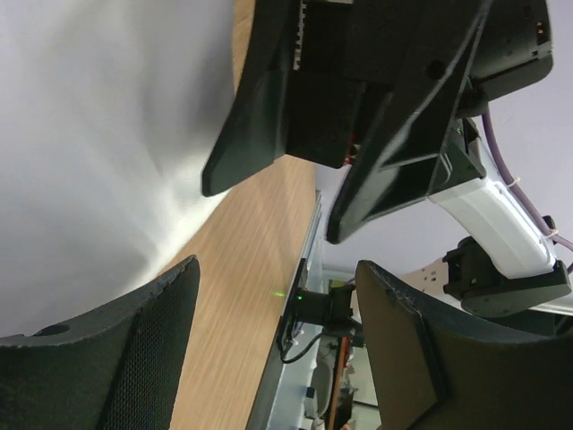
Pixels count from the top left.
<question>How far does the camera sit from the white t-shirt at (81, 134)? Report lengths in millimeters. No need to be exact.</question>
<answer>132 millimetres</answer>
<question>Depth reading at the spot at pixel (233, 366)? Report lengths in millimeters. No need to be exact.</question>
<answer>414 millimetres</answer>
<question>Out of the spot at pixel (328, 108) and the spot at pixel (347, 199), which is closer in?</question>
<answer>The spot at pixel (347, 199)</answer>
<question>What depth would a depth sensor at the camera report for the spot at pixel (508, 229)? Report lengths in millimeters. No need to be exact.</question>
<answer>343 millimetres</answer>
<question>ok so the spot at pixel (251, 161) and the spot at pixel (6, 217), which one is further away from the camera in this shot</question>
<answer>The spot at pixel (251, 161)</answer>
